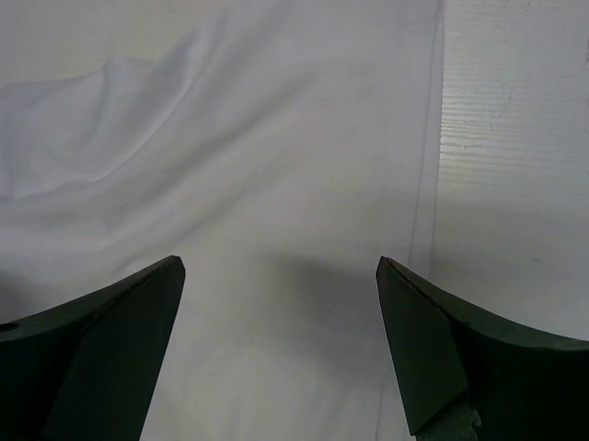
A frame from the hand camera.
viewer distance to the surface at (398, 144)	214 mm
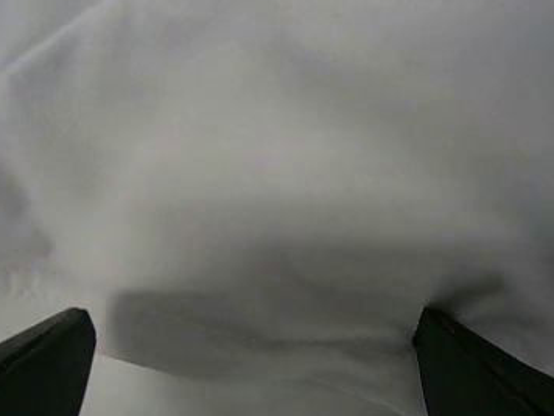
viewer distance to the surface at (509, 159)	127 mm
